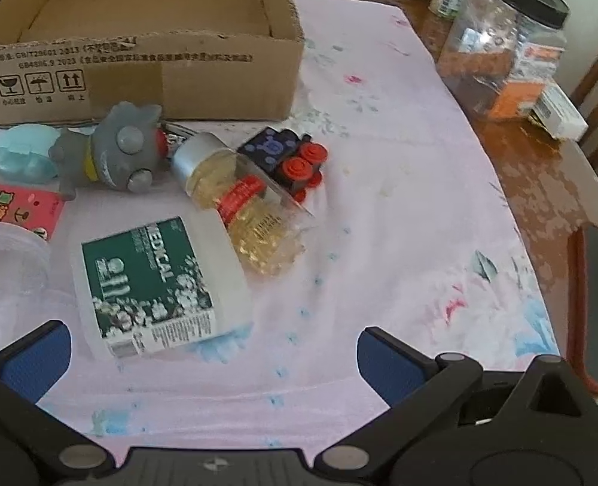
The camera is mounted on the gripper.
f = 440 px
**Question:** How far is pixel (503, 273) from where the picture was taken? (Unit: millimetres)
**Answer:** Estimated at 308 millimetres.

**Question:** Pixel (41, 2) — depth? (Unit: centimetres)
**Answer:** It's about 36.1 centimetres away.

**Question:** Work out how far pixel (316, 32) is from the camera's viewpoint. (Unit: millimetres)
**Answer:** 439 millimetres from the camera.

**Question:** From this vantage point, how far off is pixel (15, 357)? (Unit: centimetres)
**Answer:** About 8.7 centimetres.

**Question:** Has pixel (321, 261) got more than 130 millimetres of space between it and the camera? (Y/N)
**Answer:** Y

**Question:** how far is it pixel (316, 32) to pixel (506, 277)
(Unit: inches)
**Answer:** I'd say 12.3 inches.

